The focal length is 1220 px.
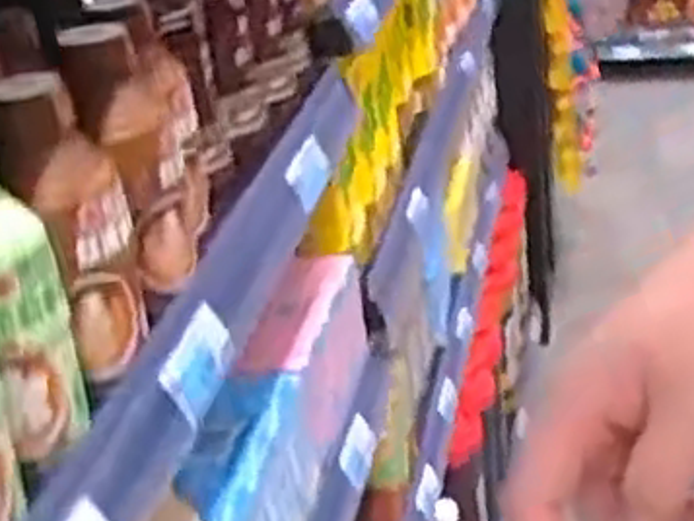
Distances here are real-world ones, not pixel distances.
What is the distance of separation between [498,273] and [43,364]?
142.1 cm

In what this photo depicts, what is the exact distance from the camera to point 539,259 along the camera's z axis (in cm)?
233.1

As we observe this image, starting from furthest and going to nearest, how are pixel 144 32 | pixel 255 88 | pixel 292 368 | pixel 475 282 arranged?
pixel 475 282 > pixel 292 368 > pixel 255 88 > pixel 144 32

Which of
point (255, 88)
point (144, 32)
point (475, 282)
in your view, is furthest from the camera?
point (475, 282)

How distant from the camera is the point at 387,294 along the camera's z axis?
1.244 meters

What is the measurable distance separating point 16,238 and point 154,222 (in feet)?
0.460

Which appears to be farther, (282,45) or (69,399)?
(282,45)

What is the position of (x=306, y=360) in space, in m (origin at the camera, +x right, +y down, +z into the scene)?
(-0.031, 0.079, 0.967)

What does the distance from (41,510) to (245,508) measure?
0.271m

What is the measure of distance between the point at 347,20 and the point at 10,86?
52.3 cm

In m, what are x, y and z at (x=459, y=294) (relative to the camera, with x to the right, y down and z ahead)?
(0.165, 0.049, 1.775)

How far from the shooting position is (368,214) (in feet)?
4.080

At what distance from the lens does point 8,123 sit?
1.854 feet

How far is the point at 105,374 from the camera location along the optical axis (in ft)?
2.030

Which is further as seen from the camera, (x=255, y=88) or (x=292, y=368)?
(x=292, y=368)

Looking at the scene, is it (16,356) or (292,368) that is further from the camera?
(292,368)

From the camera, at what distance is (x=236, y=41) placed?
847mm

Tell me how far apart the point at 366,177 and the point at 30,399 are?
0.779 meters

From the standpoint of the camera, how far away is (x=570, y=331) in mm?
2345

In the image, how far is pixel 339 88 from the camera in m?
1.032

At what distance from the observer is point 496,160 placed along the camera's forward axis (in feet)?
6.993

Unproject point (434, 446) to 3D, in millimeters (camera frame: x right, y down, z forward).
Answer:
(105, 221, 1459)

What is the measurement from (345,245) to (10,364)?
26.30 inches
